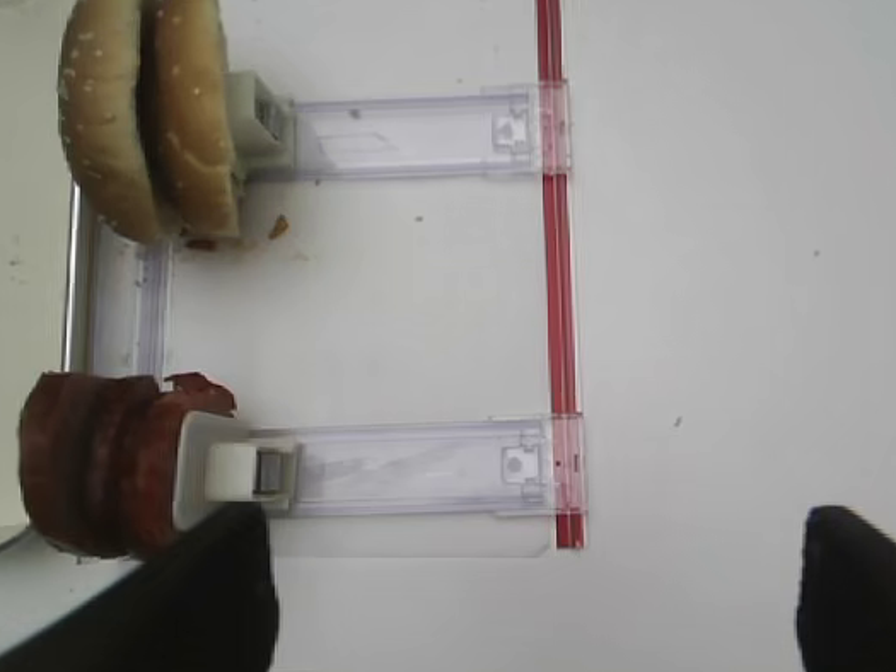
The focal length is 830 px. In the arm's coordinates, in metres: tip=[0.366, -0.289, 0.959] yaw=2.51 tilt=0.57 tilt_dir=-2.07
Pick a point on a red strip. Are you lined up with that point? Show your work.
Red strip: at (558, 261)
Where the gripper would land: (576, 522)
Gap right in the picture ~ -0.007 m
Gap up in the picture ~ 0.104 m
Picture right, in the arm's axes = (cos(yaw), sin(yaw)) = (cos(2.51), sin(2.51)) = (-0.807, 0.590)
Picture up, in the arm's axes = (-sin(yaw), cos(yaw)) = (-0.590, -0.807)
Move = gap right * picture right + gap up * picture up = -0.007 * (-0.807, 0.590) + 0.104 * (-0.590, -0.807) = (-0.056, -0.088) m
New position = tip + move = (0.366, -0.289) + (-0.056, -0.088) = (0.310, -0.377) m
Distance to move = sqrt((-0.056)**2 + (-0.088)**2) = 0.104 m
Lined up (within 0.02 m)? 0.104 >= 0.02, so no
